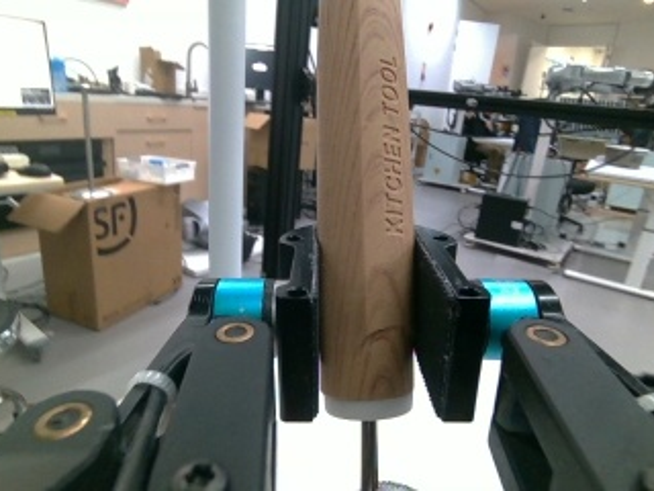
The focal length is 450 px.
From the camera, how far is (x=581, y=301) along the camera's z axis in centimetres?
246.6

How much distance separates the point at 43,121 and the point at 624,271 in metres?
3.63

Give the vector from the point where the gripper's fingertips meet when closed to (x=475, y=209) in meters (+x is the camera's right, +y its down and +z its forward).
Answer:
(1.416, -0.352, 4.177)

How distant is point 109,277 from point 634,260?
276.0 cm

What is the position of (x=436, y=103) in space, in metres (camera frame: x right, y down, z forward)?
(0.275, -0.358, 1.119)

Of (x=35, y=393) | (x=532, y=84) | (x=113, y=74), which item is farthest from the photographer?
(x=532, y=84)

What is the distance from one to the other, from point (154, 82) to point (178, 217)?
137.2 centimetres

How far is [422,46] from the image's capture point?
4.96 metres

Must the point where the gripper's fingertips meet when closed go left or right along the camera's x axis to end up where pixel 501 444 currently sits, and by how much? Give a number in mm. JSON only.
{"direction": "right", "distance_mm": 21}

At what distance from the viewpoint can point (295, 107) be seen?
141.9 centimetres

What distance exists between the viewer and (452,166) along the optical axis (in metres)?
5.18

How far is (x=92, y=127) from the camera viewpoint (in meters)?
2.43

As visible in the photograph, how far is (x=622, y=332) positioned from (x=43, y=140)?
3.02 m

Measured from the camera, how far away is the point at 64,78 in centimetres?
231.2

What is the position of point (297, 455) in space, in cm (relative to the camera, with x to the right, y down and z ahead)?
(-2.9, 20.5, 43.2)

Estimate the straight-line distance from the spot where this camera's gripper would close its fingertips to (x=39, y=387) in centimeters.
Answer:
165.0

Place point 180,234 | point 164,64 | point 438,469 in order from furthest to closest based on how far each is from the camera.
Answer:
1. point 164,64
2. point 180,234
3. point 438,469

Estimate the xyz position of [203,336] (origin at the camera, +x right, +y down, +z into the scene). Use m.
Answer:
(-0.019, 0.014, 0.068)

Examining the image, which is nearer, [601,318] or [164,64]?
[601,318]

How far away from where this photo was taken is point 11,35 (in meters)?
1.49

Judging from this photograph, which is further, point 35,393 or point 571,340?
point 35,393

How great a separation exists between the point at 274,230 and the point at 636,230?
2.65 meters

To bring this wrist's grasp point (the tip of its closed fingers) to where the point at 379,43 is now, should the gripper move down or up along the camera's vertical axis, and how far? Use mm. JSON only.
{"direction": "up", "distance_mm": 48}

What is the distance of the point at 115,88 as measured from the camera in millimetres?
2642

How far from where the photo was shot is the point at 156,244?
1.92 m

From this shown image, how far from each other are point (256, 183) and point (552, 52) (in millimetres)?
3584

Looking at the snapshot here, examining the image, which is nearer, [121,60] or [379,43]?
[379,43]
